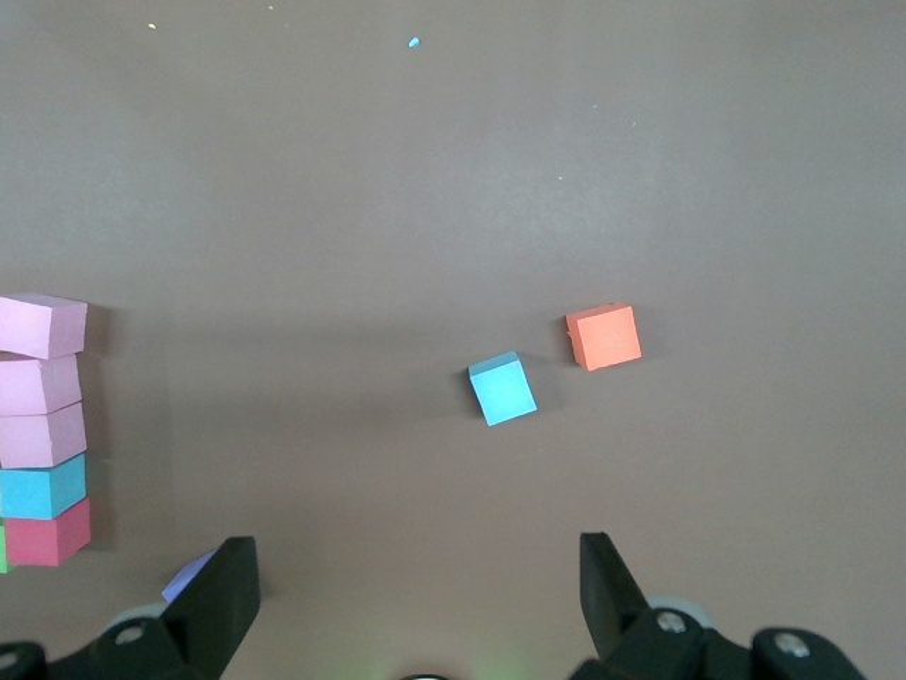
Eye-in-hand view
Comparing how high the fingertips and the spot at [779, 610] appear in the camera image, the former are higher.
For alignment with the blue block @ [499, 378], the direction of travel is right.
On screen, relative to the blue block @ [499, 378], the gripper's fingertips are lower.
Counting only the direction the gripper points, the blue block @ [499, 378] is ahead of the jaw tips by 44.4 cm.
